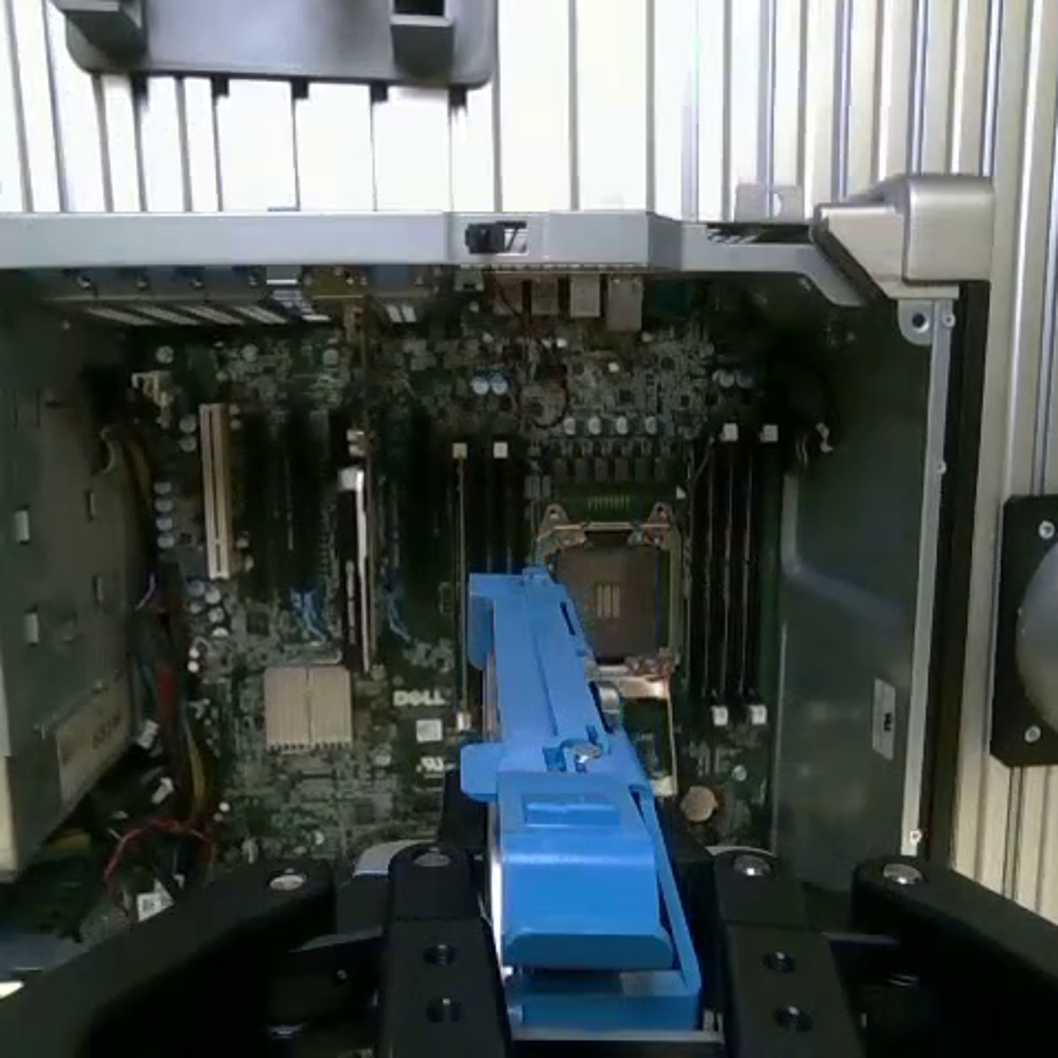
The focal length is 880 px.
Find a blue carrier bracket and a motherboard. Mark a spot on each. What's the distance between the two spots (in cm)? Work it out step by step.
Blue carrier bracket: pixel (594, 935), depth ≈ 10.6 cm
Motherboard: pixel (369, 452), depth ≈ 38.0 cm
Gap in the image plane ≈ 10.6 cm
Depth gap = 38.0 - 10.6 = 27.4 cm
Total distance = sqrt(gap in the image plane^2 + depth gap^2) = sqrt(10.6^2 + 27.4^2) = 29.4 cm
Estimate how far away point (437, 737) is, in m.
0.474
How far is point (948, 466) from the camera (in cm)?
33.9
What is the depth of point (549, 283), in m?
0.423
